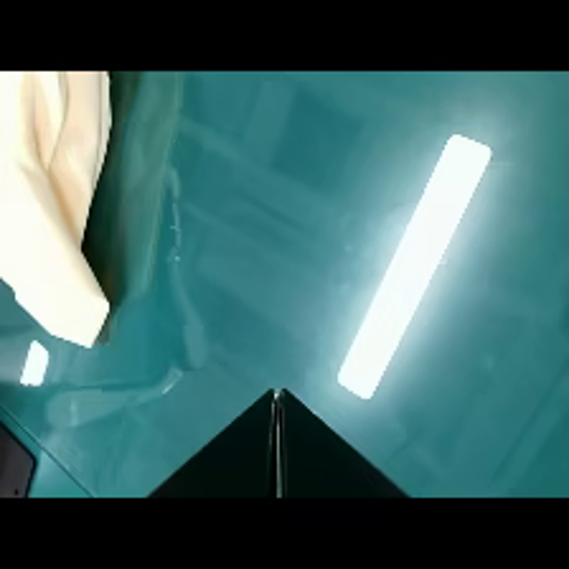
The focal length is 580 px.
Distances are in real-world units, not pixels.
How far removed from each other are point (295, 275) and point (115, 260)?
19.7 centimetres

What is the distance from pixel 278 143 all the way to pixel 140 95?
0.495 feet

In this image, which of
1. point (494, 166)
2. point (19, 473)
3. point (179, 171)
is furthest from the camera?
point (19, 473)

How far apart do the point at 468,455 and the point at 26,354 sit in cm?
47.9

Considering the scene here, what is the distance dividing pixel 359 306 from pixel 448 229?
0.08 meters

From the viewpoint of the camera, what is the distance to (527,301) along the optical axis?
1.169ft

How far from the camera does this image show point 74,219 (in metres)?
0.54

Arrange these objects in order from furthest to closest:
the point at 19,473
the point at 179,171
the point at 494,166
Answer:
the point at 19,473, the point at 179,171, the point at 494,166

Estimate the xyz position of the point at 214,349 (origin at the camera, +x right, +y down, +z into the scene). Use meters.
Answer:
(-0.028, 0.028, 0.500)

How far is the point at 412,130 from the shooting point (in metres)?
0.38

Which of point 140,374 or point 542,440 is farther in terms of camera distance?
point 140,374

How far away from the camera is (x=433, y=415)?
1.309 ft

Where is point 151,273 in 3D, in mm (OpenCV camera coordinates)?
(-88, -39, 531)

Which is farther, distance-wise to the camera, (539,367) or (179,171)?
(179,171)

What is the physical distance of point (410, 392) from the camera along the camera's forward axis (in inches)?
15.98

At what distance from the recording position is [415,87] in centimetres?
37.7

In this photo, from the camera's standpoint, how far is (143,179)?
521mm

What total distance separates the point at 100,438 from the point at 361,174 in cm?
37.8

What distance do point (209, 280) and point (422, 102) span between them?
21.5 centimetres

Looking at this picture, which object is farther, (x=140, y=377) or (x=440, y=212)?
(x=140, y=377)

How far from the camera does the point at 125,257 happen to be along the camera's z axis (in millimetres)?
547

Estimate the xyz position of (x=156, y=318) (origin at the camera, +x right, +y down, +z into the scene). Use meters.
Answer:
(-0.084, 0.002, 0.534)

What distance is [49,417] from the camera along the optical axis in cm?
64.7
